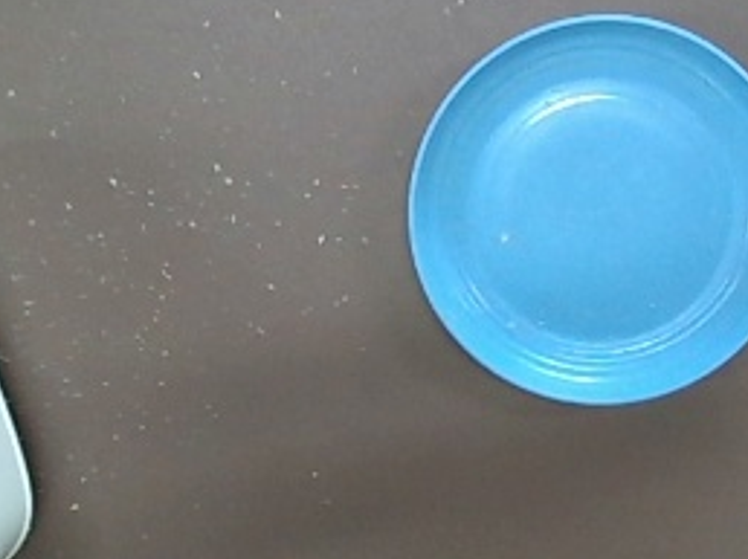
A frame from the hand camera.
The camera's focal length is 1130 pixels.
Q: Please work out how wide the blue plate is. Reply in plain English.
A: roughly 19.8 centimetres
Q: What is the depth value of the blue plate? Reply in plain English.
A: Around 58.1 centimetres.
